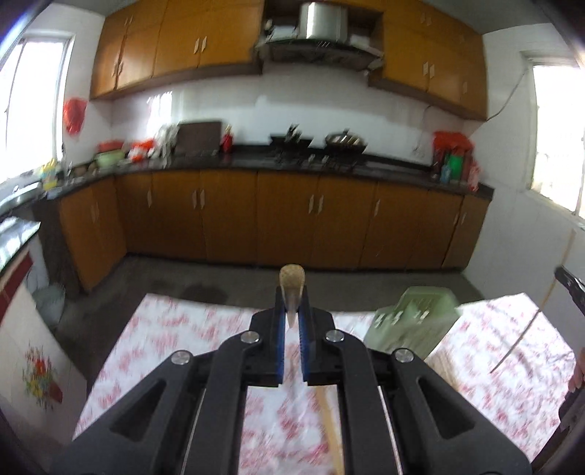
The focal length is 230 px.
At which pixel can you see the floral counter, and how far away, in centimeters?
(175,329), 35.7 centimeters

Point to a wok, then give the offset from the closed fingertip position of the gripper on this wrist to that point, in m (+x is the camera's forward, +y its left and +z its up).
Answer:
(346, 140), offset (1.230, -0.363, 0.682)

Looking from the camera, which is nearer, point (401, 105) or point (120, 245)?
point (120, 245)

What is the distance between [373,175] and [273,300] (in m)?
0.987

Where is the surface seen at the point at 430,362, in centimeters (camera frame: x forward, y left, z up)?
(31.5, -26.2, -23.3)

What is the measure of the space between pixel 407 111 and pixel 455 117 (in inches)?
23.32

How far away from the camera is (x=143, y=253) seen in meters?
1.542

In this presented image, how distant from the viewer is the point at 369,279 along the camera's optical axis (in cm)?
155.2

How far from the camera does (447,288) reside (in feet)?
4.766

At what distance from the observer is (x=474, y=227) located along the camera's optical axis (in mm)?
1420

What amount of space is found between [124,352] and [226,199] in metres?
1.163

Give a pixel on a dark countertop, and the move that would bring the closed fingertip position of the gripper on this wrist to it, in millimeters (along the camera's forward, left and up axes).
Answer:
(384,162), offset (1618, -806, 691)

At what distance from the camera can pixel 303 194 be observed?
1338 mm

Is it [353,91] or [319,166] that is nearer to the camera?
[319,166]

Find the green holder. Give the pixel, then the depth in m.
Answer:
[413,325], 0.239 m

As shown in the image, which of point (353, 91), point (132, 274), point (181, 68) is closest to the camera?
point (181, 68)

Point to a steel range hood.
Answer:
(322,26)

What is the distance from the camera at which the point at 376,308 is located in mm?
1288

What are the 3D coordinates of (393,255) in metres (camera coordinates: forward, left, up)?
(1.539, -0.756, -0.122)

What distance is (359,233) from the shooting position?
1.459 m

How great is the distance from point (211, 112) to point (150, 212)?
3.105ft

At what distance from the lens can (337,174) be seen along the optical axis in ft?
4.219
